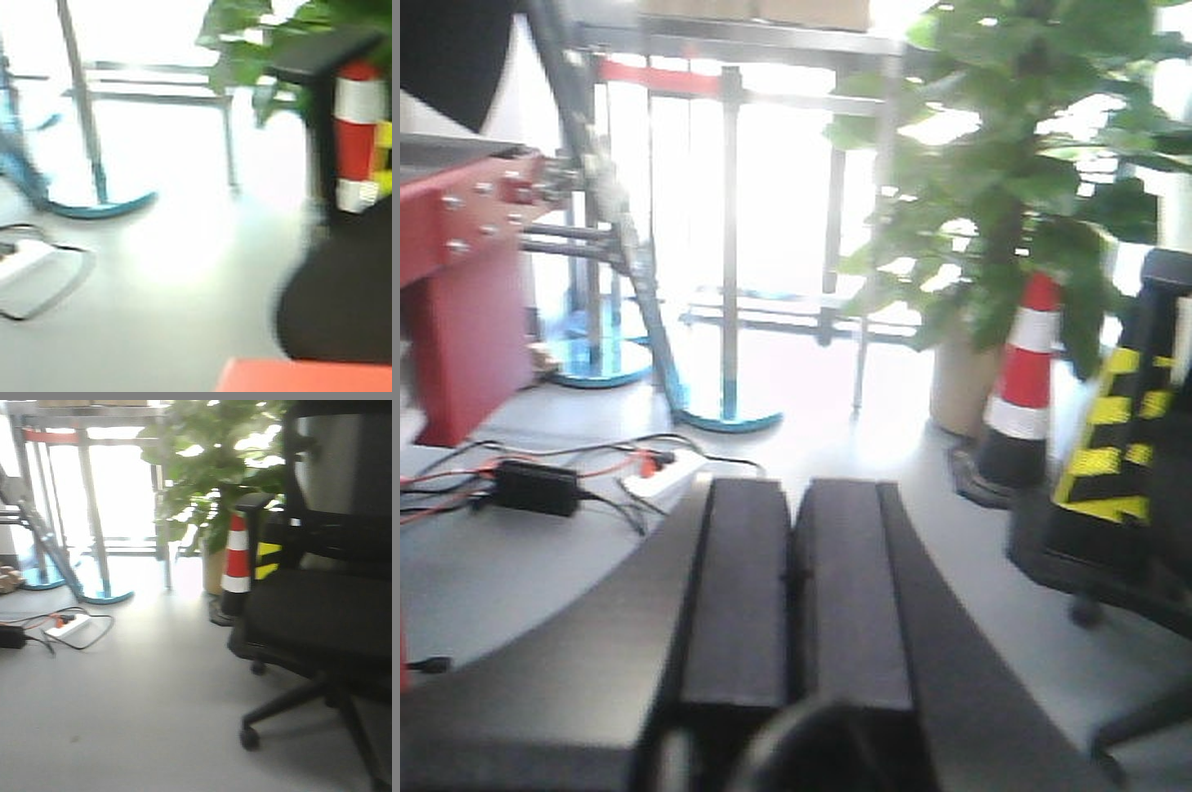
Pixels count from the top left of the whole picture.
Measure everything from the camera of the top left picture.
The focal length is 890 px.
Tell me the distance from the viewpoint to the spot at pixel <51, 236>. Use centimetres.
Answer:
217.2 centimetres
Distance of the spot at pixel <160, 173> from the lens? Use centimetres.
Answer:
244.6 centimetres
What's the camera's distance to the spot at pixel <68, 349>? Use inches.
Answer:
69.5 inches
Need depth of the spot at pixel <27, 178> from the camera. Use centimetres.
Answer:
219.6 centimetres
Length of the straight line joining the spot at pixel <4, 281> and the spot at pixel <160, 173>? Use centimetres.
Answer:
60.2 centimetres
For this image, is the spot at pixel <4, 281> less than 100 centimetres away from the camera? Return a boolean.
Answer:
false
